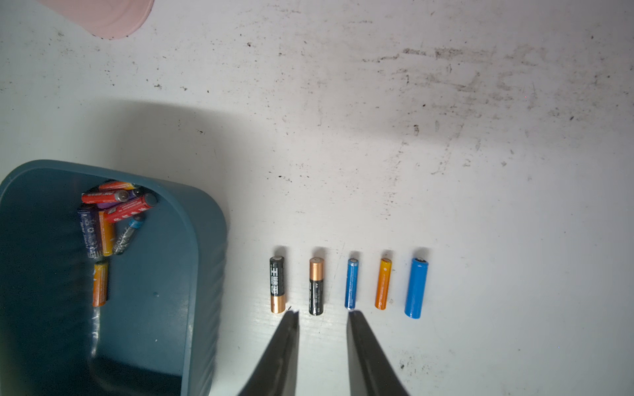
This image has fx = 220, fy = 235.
**Question:** how far left-right is the small red battery at (144, 202) relative to the hand
[inches] Number only. Positive means right.
**Answer:** -6.5

**Question:** Would moving the gripper 3 inches in its pointing direction leave it still before the small red battery at (144, 202)?
**Answer:** yes

**Question:** How far must the arm move sideways so the gripper is aligned with the small orange battery at (386, 263)? [inches] Number only. Use signs: + is right.
**Answer:** 2.4

**Question:** How far in the gripper's pointing direction does the small orange battery at (386, 263) lie beyond the fingertips? [inches] Number only.
**Answer:** 3.7

